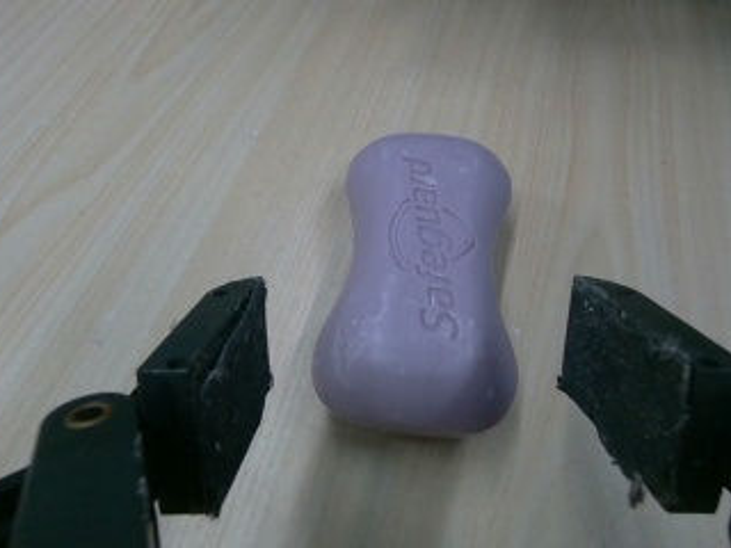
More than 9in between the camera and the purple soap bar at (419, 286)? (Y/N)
N
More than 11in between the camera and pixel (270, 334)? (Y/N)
N
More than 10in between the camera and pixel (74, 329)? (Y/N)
N
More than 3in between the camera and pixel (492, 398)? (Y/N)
Y
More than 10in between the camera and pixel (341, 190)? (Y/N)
N
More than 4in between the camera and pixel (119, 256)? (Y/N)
Y
